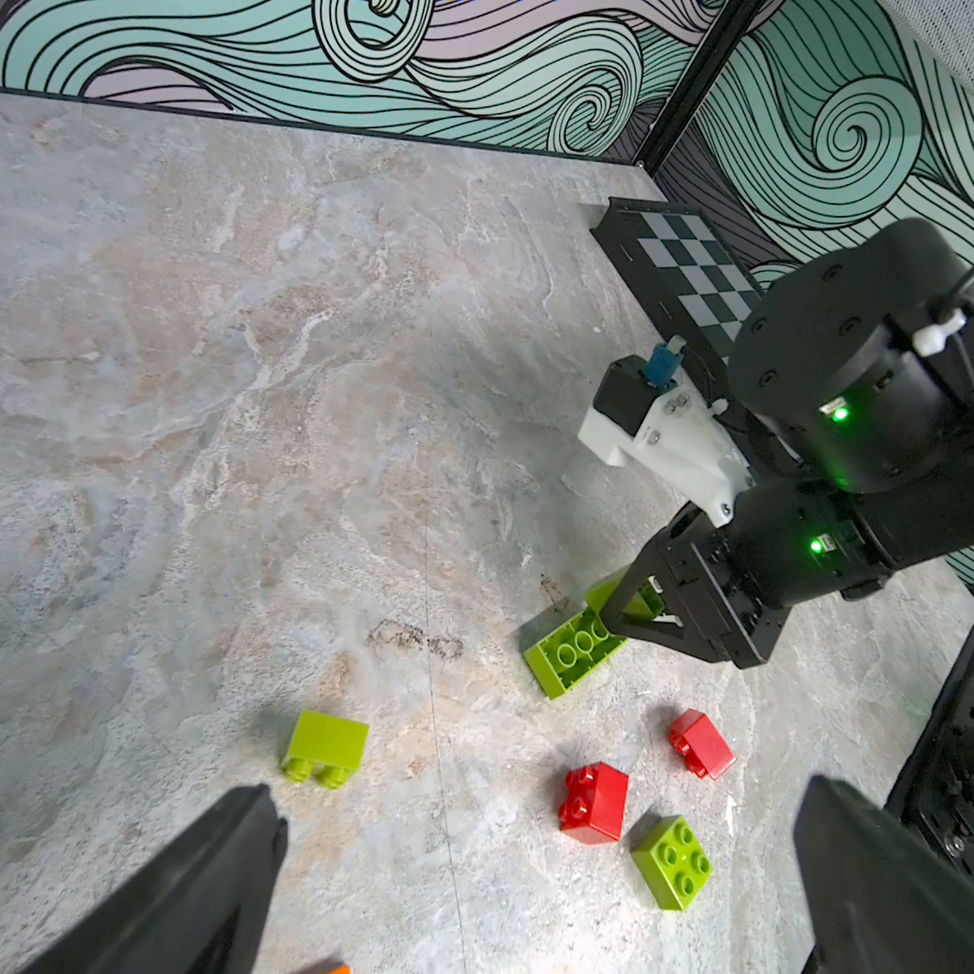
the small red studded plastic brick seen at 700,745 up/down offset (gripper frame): Down by 19.5 cm
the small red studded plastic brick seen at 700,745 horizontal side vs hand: Right
